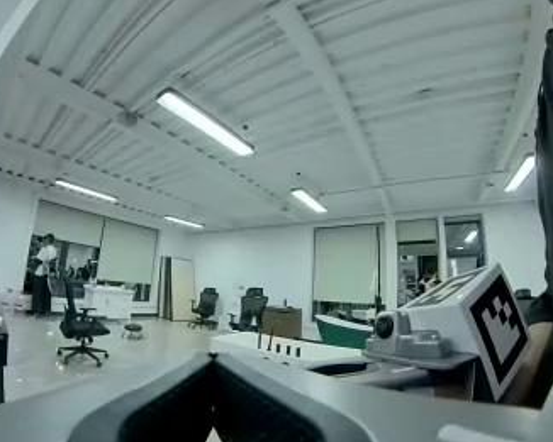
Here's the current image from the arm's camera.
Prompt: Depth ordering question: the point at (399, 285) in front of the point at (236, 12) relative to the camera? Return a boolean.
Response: False

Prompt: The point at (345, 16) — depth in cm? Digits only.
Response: 151

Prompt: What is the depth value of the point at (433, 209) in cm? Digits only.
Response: 493

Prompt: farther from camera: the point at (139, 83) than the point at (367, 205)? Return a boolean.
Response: False

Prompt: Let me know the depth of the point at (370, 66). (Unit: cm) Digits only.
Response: 195

